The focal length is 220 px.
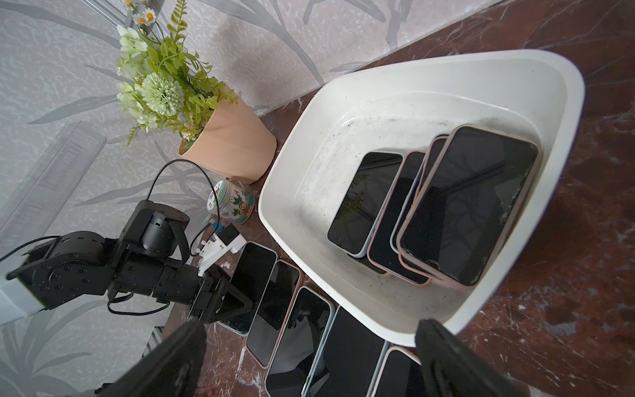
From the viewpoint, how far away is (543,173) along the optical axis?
0.161 metres

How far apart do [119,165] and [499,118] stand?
0.847 m

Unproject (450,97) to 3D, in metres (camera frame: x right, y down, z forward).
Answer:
(0.182, -0.123, 0.288)

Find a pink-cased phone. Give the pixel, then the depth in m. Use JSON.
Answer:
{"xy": [471, 206], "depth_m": 0.223}

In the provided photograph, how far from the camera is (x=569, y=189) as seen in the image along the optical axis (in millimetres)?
207

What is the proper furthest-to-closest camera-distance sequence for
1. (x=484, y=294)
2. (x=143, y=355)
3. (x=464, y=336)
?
(x=143, y=355) → (x=464, y=336) → (x=484, y=294)

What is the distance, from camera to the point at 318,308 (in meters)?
0.323

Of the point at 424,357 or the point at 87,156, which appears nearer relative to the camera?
the point at 424,357

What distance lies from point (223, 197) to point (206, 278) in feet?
0.680

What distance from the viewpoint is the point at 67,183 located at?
1.838 feet

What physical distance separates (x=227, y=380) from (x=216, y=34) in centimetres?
74.4

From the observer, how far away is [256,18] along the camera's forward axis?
1.706ft

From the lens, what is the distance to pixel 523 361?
18.6cm

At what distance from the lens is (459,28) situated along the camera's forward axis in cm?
36.1

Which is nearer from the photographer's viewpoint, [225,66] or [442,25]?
[442,25]

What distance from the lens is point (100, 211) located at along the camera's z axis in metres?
0.607

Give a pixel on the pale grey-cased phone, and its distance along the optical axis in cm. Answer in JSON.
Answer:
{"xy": [251, 272], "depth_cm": 46.8}

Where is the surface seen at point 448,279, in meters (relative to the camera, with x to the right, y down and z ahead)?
(0.132, 0.070, 0.211)

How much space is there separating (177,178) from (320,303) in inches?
25.44
